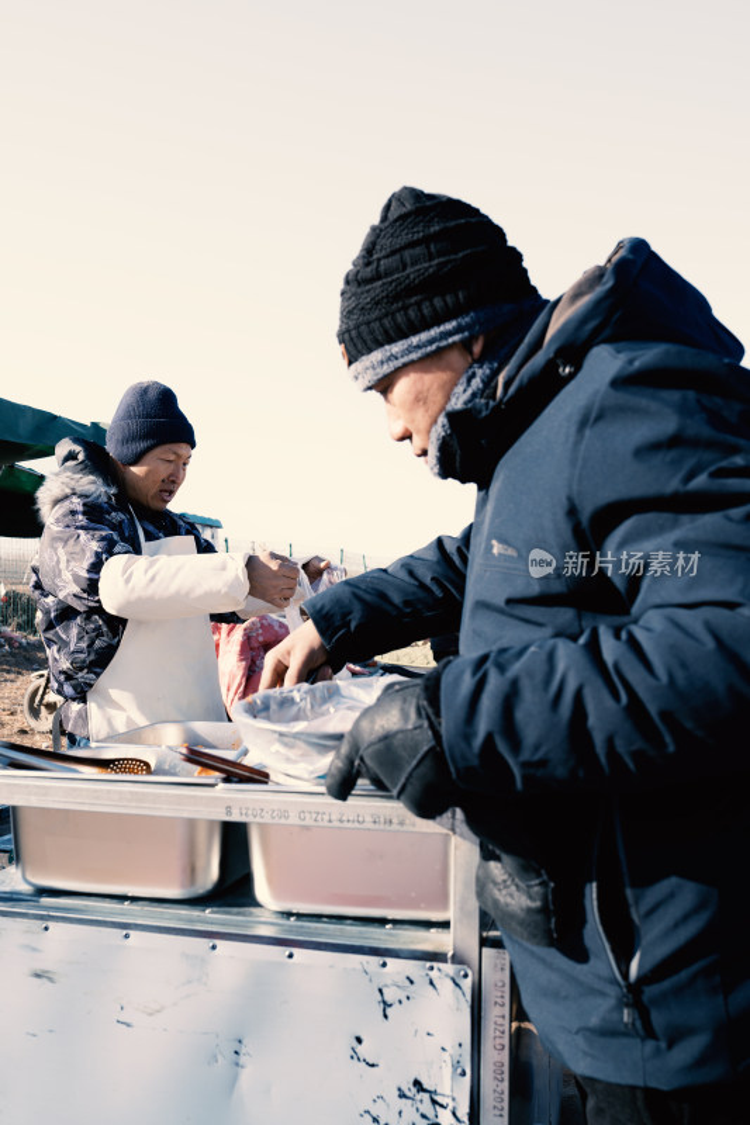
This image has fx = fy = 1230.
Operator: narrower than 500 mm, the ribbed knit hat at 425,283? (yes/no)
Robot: Yes.
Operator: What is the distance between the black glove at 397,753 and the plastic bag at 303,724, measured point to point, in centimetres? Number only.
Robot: 56.5
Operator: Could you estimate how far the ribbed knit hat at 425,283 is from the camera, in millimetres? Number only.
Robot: 1699
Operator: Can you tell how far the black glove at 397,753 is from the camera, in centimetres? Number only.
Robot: 151.9
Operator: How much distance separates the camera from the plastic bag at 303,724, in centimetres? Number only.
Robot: 206.3
